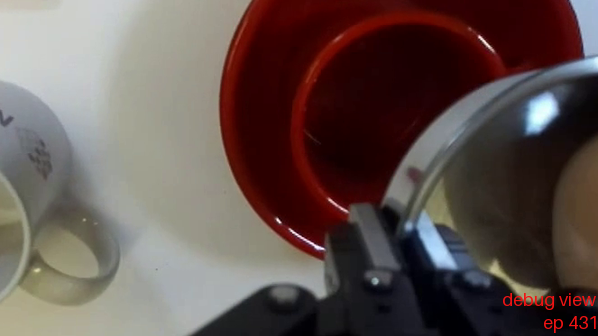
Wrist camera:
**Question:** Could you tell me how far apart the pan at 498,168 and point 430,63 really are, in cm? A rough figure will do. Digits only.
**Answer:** 15

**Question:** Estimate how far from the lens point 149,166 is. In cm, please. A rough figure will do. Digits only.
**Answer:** 34

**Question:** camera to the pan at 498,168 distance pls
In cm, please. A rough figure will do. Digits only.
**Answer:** 18

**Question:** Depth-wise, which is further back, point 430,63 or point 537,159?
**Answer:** point 430,63

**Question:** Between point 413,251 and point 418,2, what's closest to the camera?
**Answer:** point 413,251

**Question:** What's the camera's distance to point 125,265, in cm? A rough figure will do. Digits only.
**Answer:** 36

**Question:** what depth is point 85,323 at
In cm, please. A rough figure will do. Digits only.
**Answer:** 37

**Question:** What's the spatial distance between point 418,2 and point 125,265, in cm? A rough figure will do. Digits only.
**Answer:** 21

